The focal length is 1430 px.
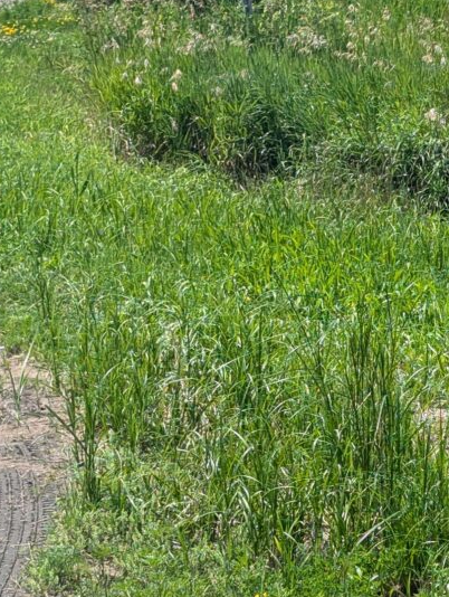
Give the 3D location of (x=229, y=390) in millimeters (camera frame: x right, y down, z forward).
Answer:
(18, 314, 4873)

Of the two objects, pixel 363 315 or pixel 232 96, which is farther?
pixel 232 96

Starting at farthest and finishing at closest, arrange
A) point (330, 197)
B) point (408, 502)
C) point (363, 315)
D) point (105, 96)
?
point (105, 96) → point (330, 197) → point (363, 315) → point (408, 502)

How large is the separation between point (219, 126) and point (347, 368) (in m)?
4.73

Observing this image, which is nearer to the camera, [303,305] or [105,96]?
[303,305]

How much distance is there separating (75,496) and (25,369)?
1.09m

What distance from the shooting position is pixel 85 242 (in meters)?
7.02

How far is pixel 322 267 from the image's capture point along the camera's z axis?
653cm

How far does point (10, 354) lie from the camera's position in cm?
615

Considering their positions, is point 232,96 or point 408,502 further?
point 232,96

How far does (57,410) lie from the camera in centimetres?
547

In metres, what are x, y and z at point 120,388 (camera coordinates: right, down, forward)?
(-0.37, 0.32, 5.12)

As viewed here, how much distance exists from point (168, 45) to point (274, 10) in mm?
2373

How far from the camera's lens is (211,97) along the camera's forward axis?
31.1 ft

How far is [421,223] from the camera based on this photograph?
25.0ft

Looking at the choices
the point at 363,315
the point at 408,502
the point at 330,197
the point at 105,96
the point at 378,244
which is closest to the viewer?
the point at 408,502

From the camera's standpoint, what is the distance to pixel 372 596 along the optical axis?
3810 mm

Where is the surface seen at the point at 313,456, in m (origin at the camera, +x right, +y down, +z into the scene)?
(0.27, 0.49, 4.40)

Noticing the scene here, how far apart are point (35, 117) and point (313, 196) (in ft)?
9.27

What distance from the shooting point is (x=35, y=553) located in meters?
4.27

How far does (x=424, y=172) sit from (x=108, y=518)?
471cm

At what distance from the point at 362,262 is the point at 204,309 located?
1.33 m

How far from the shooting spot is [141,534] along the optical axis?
4.27m
